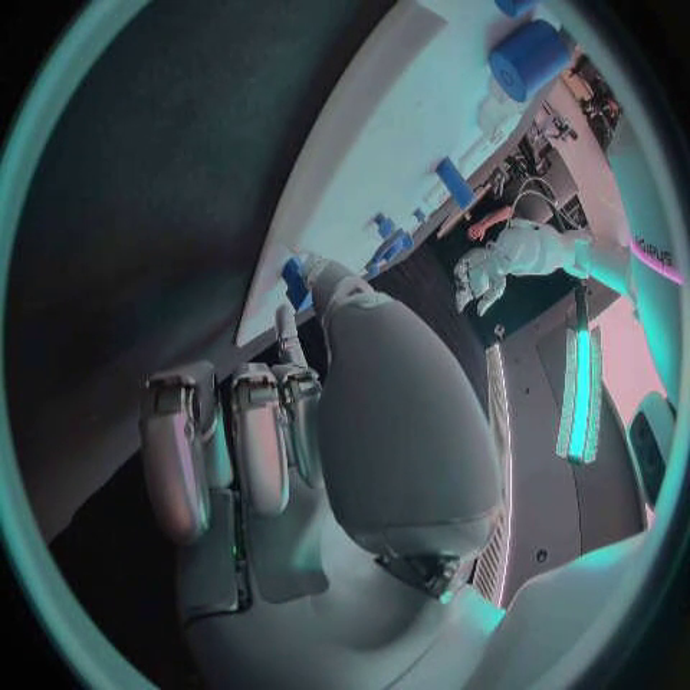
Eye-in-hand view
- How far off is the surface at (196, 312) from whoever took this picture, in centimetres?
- 10.1 centimetres
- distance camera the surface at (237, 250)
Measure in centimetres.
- 9.3 centimetres
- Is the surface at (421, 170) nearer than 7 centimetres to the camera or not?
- Nope
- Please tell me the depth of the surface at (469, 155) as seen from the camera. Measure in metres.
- 0.167 metres
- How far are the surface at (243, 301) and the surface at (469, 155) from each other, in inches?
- 11.3 inches
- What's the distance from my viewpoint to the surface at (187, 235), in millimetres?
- 61 millimetres
